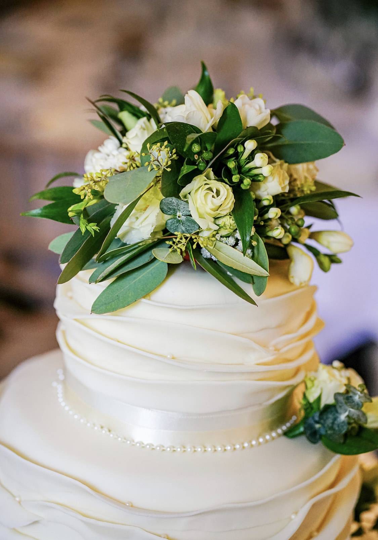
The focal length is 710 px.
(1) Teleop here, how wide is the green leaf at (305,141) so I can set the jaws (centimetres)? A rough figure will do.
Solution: About 3 cm
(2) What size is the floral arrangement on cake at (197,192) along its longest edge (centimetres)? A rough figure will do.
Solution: About 22 cm
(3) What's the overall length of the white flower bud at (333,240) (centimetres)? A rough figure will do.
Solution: About 3 cm
